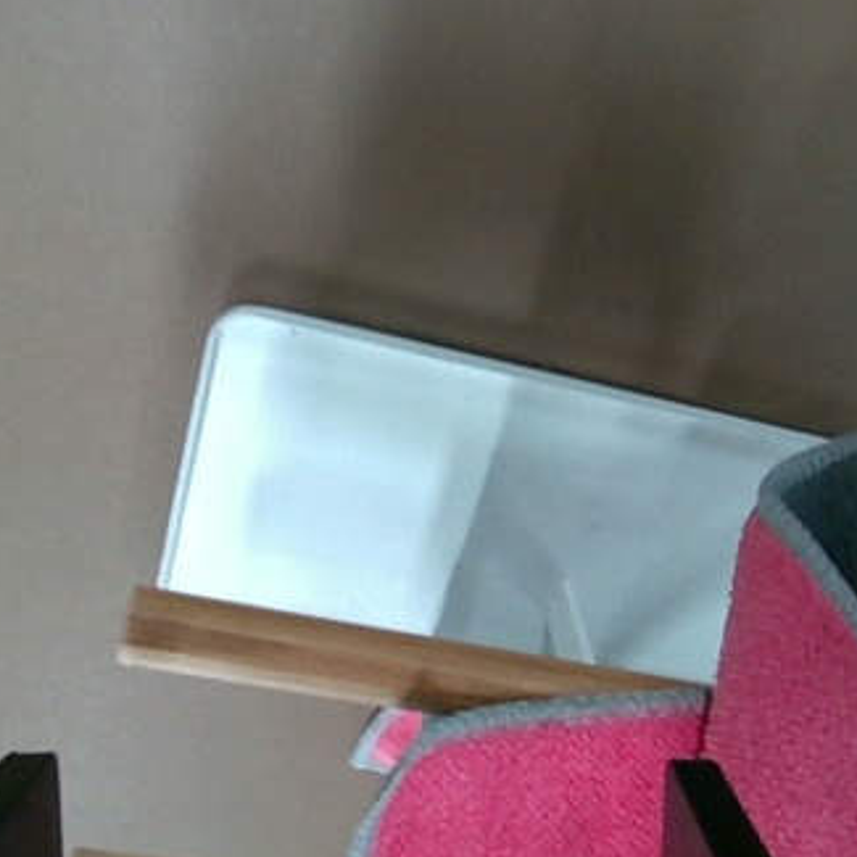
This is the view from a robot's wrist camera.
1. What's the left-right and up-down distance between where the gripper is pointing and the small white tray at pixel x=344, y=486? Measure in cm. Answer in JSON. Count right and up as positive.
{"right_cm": -1.5, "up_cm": 2.3}
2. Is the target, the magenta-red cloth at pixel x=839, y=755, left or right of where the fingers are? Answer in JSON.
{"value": "right"}
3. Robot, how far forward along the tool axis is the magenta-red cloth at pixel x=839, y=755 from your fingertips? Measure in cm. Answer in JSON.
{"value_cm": 1.8}
